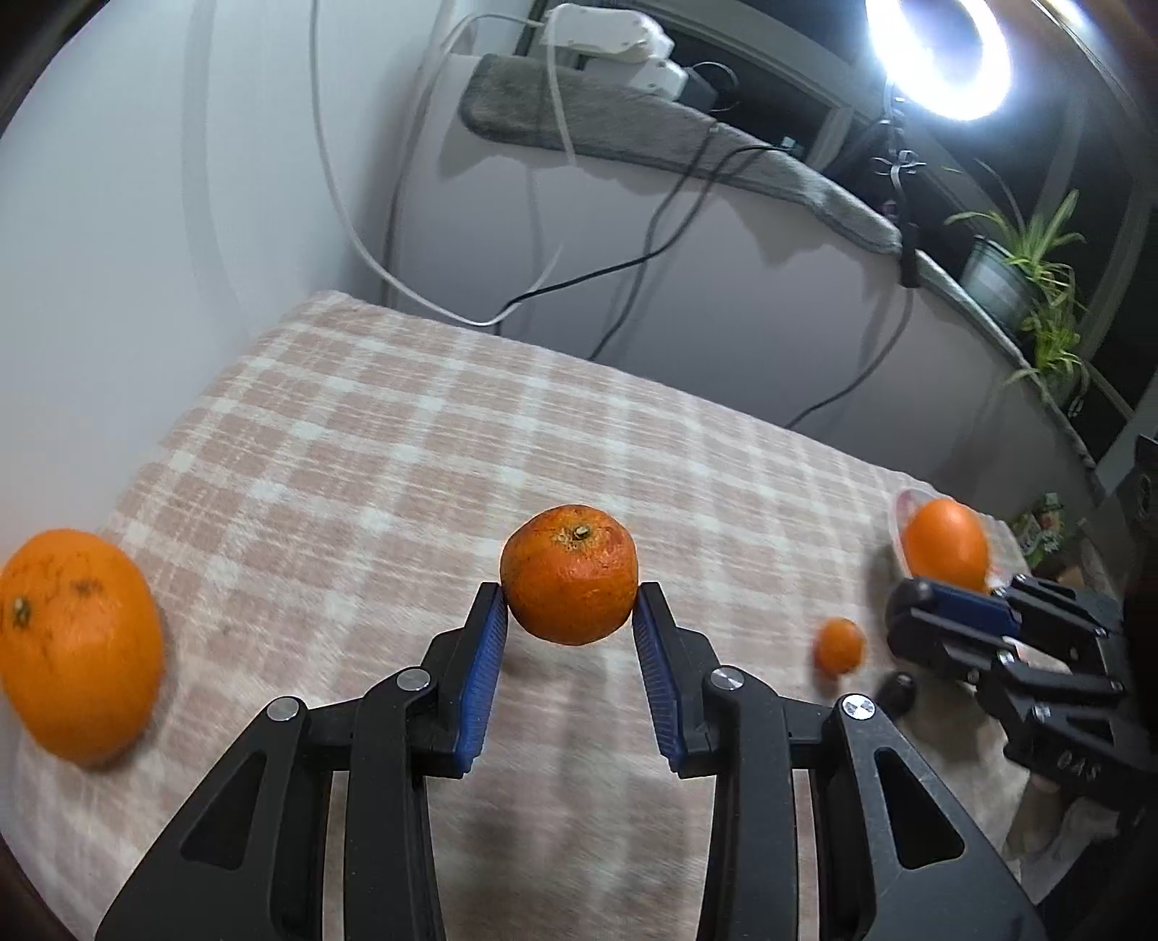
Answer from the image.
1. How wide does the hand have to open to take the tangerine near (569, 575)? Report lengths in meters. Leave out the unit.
0.037
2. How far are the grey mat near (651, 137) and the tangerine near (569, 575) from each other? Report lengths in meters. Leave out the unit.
0.369
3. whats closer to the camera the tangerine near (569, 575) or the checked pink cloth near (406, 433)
tangerine
